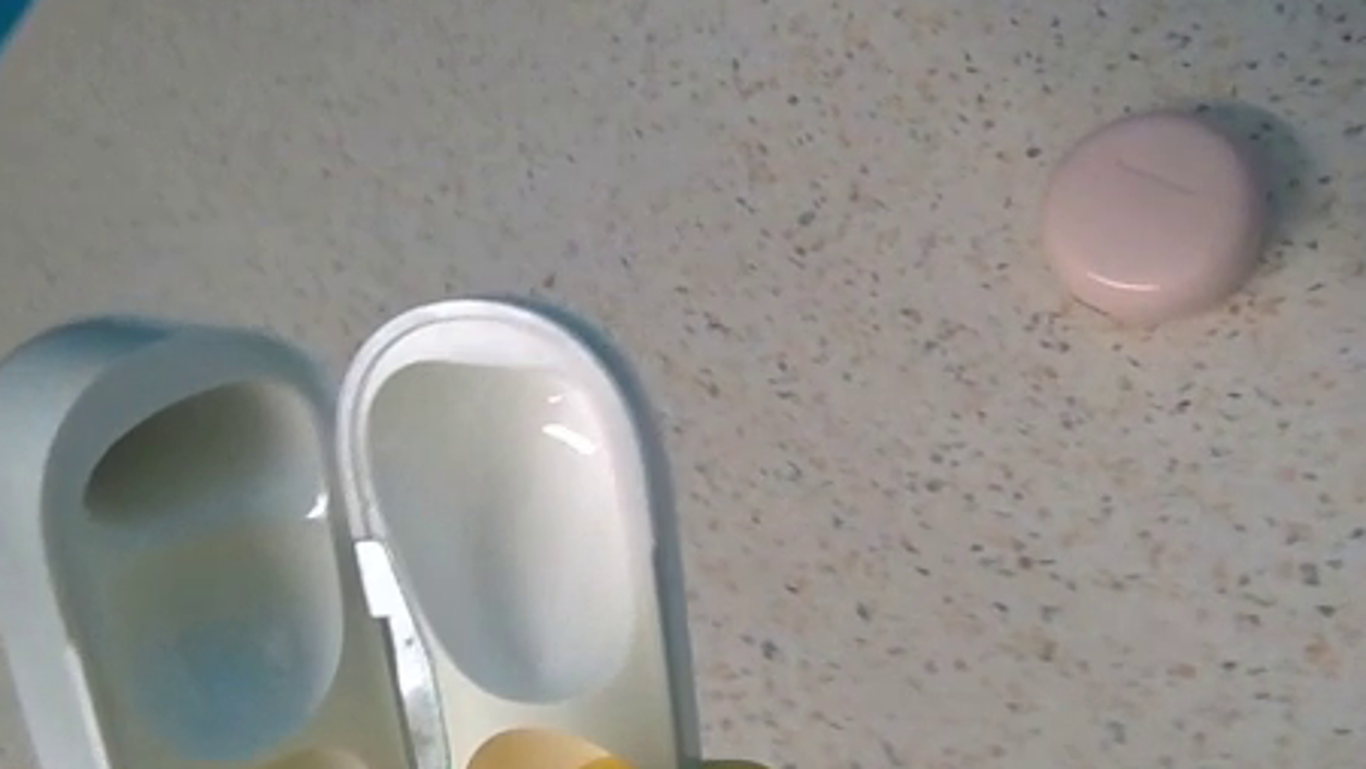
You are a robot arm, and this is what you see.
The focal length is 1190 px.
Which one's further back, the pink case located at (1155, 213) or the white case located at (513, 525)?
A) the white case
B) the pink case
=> B) the pink case
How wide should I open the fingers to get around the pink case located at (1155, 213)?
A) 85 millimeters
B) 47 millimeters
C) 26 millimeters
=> B) 47 millimeters
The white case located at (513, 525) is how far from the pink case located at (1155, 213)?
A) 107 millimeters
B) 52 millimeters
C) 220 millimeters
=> C) 220 millimeters
